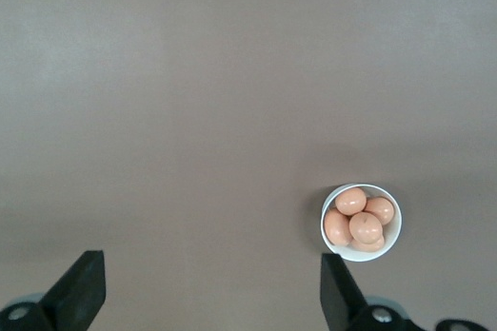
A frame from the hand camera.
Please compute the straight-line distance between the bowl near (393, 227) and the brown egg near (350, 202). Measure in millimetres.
Estimated: 79 mm.
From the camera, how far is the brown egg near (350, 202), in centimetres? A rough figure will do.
Its depth is about 53 cm.
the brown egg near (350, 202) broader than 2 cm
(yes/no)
Yes.
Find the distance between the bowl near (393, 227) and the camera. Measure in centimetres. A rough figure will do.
Looks like 54 cm.
